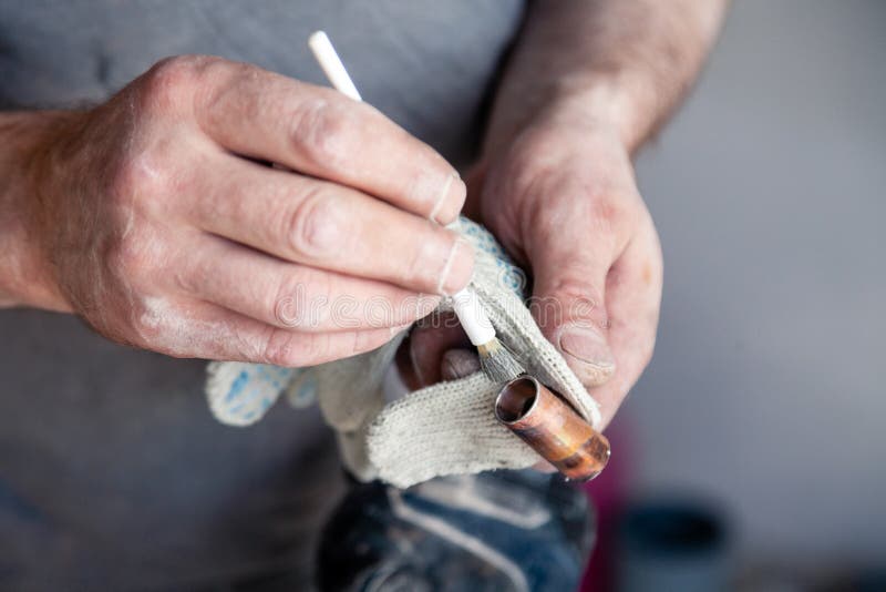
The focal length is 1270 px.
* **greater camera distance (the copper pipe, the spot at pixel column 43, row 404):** spot at pixel column 43, row 404
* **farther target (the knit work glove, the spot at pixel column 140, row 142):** knit work glove
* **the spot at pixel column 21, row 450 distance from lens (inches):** 24.6
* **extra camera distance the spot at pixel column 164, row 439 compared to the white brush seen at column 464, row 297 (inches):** 8.5
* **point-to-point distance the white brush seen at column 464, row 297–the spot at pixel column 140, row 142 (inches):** 4.6
